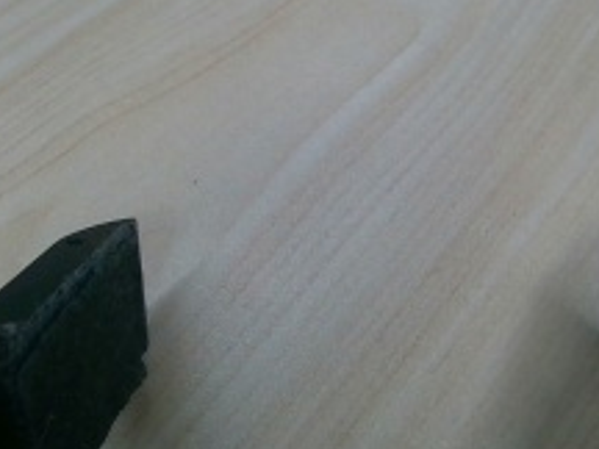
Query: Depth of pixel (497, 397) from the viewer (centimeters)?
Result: 10
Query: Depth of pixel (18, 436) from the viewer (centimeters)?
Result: 6
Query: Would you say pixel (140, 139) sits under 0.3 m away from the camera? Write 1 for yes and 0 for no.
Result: 1
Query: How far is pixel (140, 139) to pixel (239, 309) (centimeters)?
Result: 4
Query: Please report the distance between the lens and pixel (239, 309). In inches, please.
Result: 4
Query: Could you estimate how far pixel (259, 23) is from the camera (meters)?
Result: 0.14
